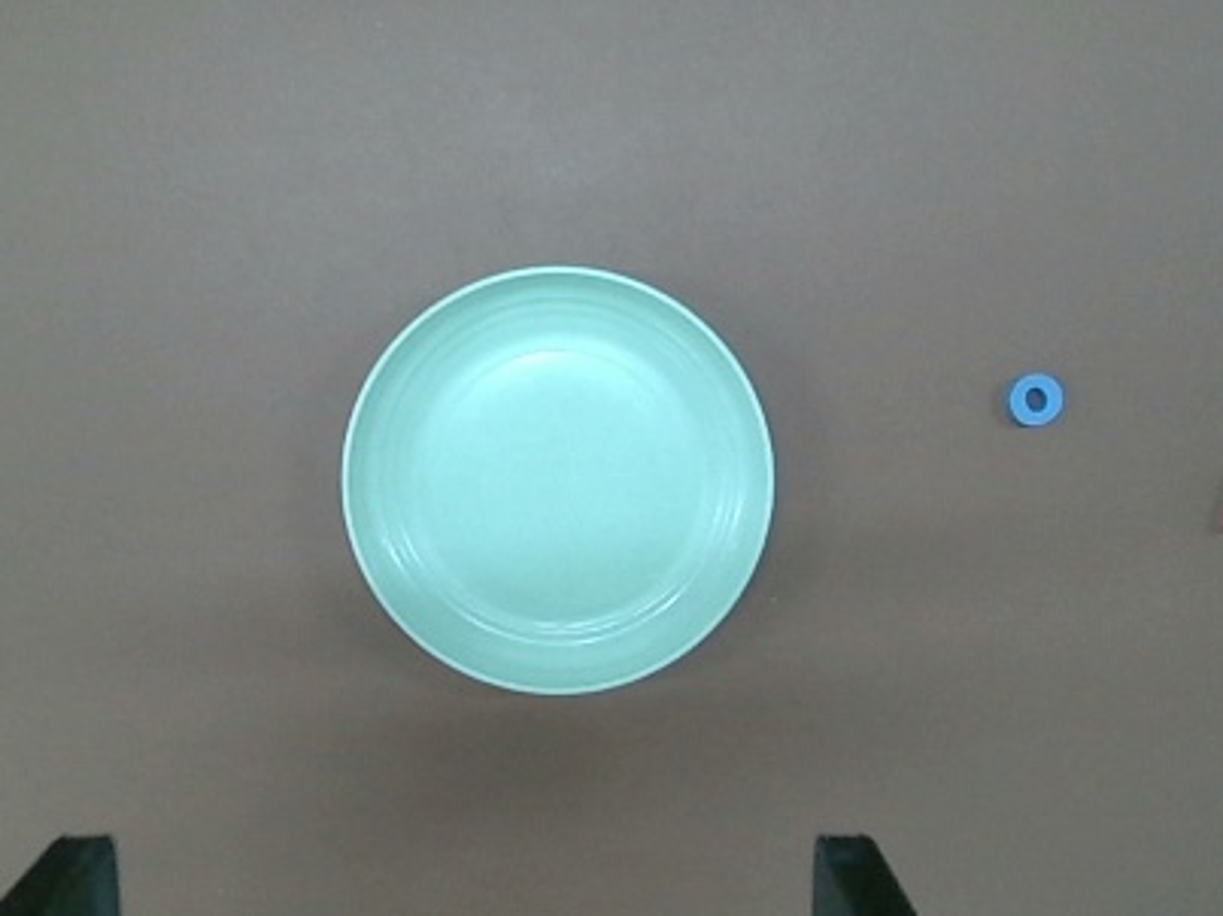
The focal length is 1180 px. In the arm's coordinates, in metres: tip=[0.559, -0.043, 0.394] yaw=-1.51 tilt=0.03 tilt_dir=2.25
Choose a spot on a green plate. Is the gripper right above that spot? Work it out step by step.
Green plate: at (556, 441)
Where the gripper would land: (545, 458)
Offset right in the image ≈ 0.006 m
Offset up in the image ≈ 0.009 m
Image right, in the arm's axes = (cos(yaw), sin(yaw)) = (cos(-1.51), sin(-1.51)) = (0.061, -0.998)
Image up, in the arm's axes = (-sin(yaw), cos(yaw)) = (0.998, 0.061)
Move = offset right · image right + offset up · image up = 0.006 · (0.061, -0.998) + 0.009 · (0.998, 0.061) = (0.009, -0.005) m
New position = tip + move = (0.559, -0.043) + (0.009, -0.005) = (0.568, -0.048) m
Length of the move = √(0.009² + (-0.005)²) = 0.010 m
Lined up (within 0.02 m)? 0.010 < 0.02, so yes
